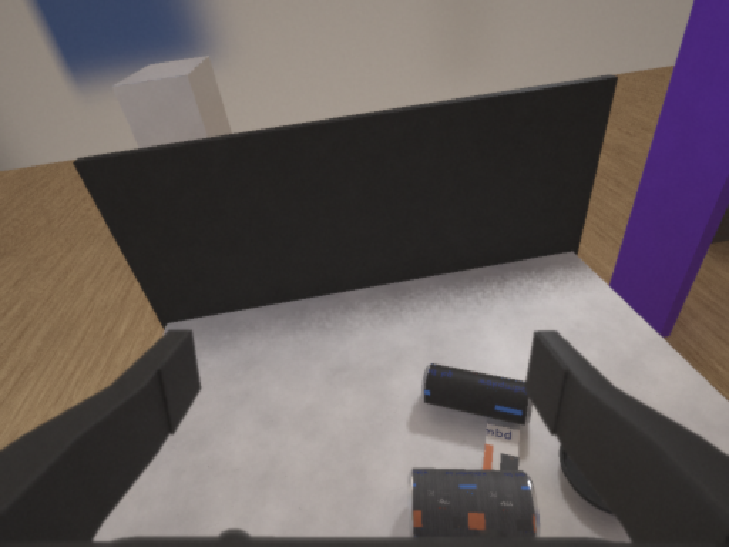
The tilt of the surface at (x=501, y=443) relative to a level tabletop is 0°.
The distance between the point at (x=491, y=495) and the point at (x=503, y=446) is 10.4 centimeters.
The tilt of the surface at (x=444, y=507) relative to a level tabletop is 30°.
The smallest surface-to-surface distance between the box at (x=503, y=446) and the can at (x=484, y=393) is 0.7 centimeters.
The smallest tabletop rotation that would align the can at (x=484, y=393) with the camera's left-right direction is 20°.
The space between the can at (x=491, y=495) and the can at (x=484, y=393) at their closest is 7.2 centimeters.
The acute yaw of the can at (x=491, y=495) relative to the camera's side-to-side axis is 5°.
